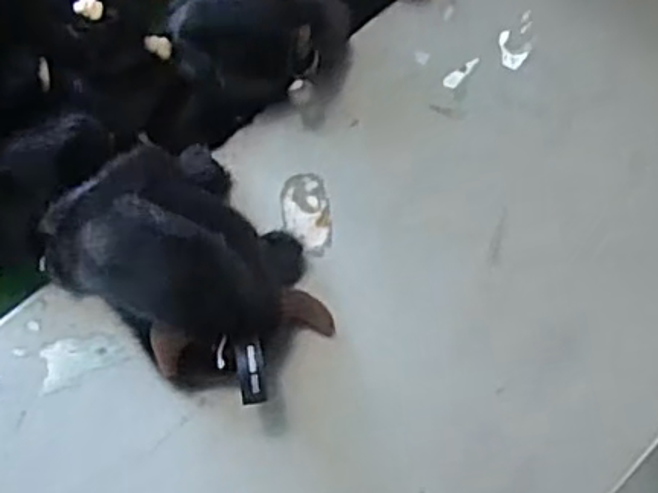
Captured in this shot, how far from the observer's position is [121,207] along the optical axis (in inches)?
14.55

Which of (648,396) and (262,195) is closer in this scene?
(648,396)

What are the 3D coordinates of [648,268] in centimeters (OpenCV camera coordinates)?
(14.4, 1.0, 38.9)

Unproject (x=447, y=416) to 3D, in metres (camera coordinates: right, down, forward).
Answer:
(0.050, 0.072, 0.374)

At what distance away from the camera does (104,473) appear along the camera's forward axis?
0.37 metres

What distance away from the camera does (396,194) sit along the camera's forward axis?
413 mm

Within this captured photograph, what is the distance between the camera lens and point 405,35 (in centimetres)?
45.1

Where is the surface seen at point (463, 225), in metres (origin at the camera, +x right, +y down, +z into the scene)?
(0.064, -0.010, 0.405)

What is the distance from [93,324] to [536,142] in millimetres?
228

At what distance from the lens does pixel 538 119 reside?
0.42m

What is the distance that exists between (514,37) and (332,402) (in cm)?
21.0

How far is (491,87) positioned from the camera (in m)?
0.43

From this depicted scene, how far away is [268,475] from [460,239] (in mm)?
136

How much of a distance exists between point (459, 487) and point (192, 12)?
252 mm

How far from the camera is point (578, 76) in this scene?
17.01 inches

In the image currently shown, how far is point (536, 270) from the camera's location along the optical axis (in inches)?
15.56

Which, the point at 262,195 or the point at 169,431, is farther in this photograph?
the point at 262,195

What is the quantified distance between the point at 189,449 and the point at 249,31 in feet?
0.65

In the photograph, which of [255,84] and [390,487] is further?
[255,84]

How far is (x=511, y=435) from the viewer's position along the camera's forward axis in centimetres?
37.0

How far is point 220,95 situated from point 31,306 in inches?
5.34
